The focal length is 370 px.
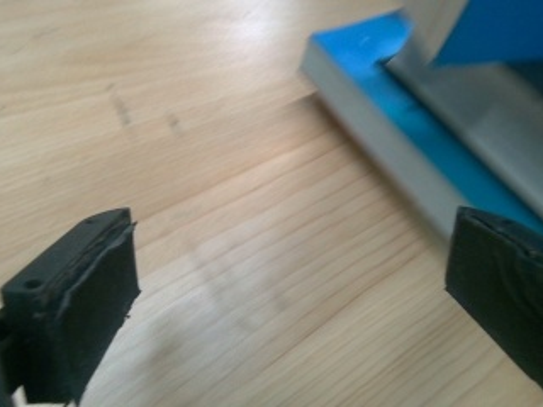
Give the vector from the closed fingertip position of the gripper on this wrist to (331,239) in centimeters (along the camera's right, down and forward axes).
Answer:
(2.3, 0.9, 5.0)

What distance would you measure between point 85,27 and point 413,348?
0.237 m

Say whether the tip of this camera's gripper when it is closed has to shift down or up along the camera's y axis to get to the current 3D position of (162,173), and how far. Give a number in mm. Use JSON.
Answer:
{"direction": "up", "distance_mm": 21}

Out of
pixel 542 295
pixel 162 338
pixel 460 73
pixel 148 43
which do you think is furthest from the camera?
pixel 148 43

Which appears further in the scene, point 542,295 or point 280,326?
point 280,326

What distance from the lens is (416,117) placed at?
0.513ft

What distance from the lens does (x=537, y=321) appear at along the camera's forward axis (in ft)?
0.233

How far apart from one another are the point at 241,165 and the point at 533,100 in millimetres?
118

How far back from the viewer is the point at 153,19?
0.220m

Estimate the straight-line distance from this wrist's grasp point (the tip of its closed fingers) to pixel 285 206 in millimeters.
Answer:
55

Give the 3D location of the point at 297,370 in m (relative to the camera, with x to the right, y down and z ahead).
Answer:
(0.009, 0.062, 0.136)

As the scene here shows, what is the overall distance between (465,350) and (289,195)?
95mm

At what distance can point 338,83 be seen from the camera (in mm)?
169

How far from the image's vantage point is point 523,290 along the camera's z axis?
7.3cm

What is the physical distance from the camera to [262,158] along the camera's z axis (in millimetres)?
180

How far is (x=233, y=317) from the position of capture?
5.56 inches

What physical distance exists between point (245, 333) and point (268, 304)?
0.015 meters

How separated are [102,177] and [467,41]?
150 mm

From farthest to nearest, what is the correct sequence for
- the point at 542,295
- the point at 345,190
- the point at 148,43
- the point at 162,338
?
the point at 148,43, the point at 345,190, the point at 162,338, the point at 542,295

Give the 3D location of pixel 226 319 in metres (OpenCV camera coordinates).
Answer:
(-0.017, 0.045, 0.141)

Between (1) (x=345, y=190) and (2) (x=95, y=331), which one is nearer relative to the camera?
(2) (x=95, y=331)

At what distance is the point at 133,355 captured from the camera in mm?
130

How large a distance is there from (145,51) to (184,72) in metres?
0.027

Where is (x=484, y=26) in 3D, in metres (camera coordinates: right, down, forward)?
(0.065, -0.055, 0.116)

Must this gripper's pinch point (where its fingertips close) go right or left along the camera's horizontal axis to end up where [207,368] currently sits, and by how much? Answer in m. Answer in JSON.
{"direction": "left", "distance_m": 0.026}

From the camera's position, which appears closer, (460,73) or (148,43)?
(460,73)

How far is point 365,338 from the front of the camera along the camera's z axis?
146mm
